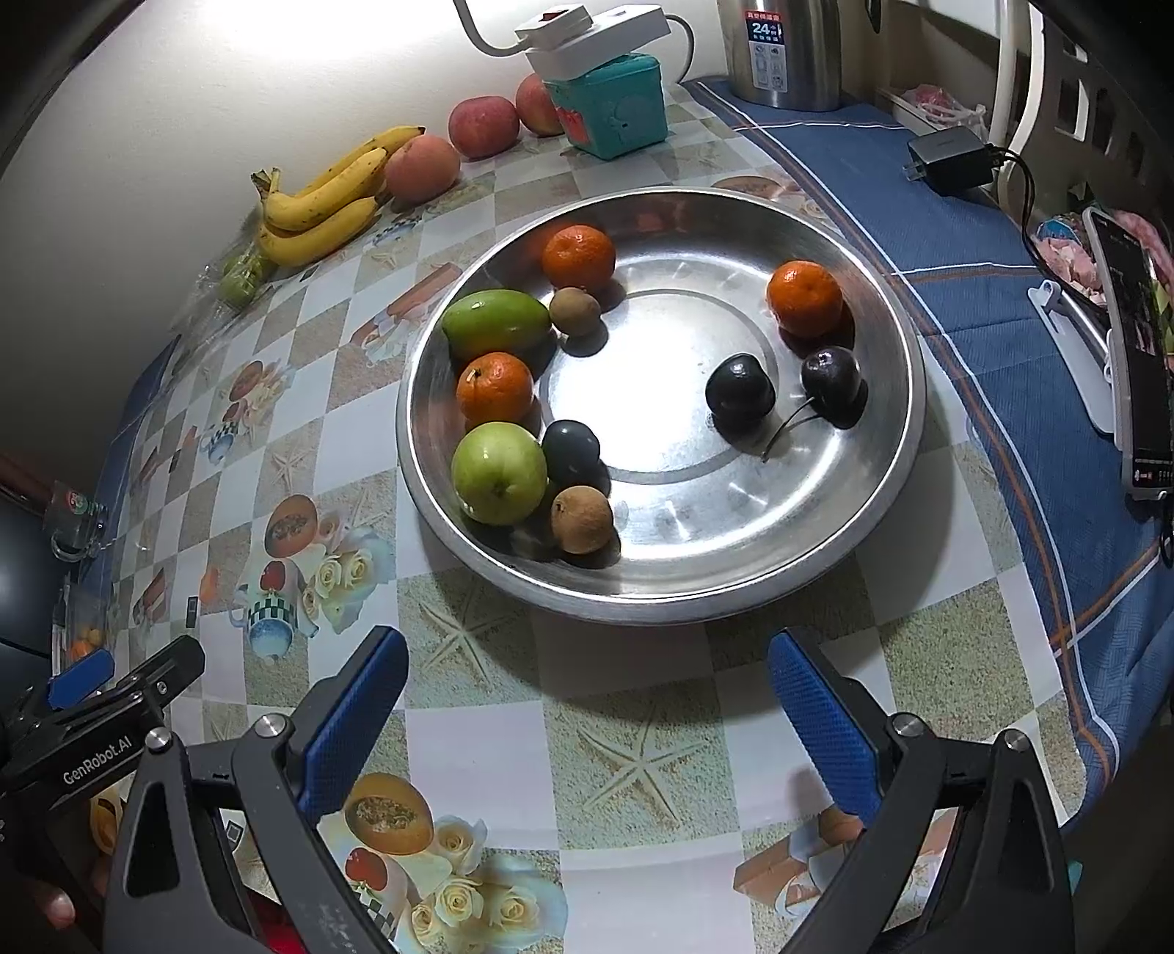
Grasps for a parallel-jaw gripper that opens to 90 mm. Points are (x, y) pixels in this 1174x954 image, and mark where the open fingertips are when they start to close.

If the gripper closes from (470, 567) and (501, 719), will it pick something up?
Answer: No

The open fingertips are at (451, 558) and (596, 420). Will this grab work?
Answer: Yes

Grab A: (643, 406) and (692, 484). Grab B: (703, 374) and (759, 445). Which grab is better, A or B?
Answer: B

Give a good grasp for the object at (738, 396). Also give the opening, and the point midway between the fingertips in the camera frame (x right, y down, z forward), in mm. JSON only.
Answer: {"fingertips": [[682, 397], [798, 410]], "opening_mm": 52, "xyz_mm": [68, -44, 184]}

